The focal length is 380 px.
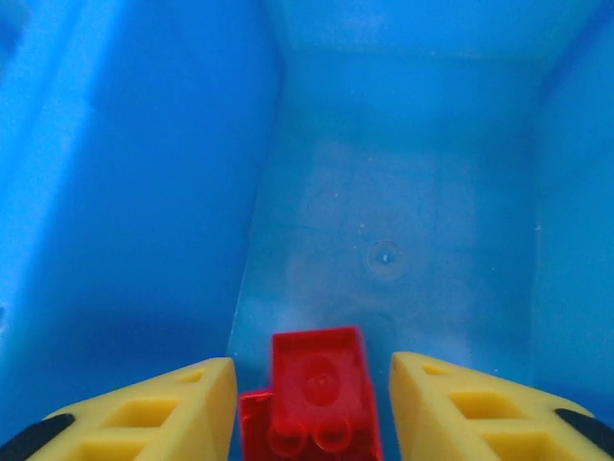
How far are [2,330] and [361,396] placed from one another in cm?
9.9

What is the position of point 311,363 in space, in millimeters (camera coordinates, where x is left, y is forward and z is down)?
(-1, 127, 45)

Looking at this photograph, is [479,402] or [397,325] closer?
[479,402]

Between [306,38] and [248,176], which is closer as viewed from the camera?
[248,176]

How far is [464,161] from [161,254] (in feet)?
0.454

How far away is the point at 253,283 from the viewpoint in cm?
17.0

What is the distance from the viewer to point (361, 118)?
0.610 ft

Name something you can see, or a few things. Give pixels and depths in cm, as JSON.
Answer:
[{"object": "red lego", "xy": [317, 394], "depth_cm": 12.4}]

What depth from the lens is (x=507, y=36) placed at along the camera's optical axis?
6.69 inches

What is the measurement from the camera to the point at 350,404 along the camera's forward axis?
12.2 cm

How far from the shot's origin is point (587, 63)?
0.141 m

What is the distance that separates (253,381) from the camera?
0.158 meters

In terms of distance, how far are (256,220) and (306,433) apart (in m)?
0.094

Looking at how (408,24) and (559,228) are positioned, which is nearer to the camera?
(559,228)

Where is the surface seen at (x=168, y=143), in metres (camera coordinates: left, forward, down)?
(0.038, 0.102, -0.024)

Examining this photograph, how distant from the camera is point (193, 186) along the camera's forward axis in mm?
119

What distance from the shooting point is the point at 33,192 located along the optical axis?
0.069 metres

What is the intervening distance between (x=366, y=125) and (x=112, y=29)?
0.419 feet
